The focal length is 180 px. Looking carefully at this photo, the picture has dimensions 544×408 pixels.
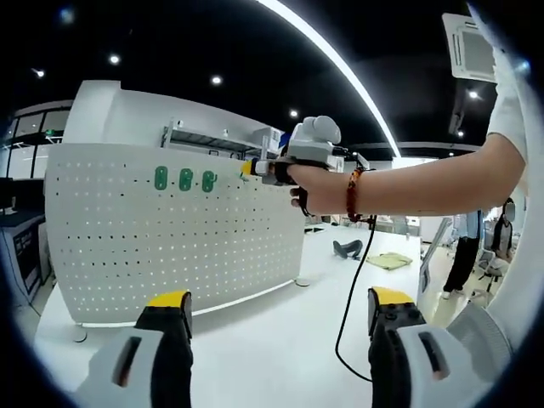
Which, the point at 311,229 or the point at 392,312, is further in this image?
the point at 311,229

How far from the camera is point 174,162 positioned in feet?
0.99

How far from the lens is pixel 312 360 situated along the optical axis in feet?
0.79

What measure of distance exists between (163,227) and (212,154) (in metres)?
2.77

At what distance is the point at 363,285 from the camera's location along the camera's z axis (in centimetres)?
56.3

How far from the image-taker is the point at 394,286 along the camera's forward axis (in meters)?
0.52

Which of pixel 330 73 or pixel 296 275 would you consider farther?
pixel 330 73

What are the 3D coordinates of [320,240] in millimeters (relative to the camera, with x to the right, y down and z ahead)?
(320, 237, 1272)

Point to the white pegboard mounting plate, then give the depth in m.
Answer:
(169, 229), 0.308 m

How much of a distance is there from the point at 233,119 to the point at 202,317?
3.32 meters

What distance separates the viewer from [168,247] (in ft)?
1.01

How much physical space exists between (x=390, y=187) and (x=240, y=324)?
0.40m

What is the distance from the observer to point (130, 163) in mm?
238

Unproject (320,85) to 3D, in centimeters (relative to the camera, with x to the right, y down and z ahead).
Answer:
(76.6, -210.7, 249.1)

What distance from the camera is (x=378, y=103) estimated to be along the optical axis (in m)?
2.61

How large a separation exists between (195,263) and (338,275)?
549mm

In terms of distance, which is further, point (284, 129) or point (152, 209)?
point (284, 129)

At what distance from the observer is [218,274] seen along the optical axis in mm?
395
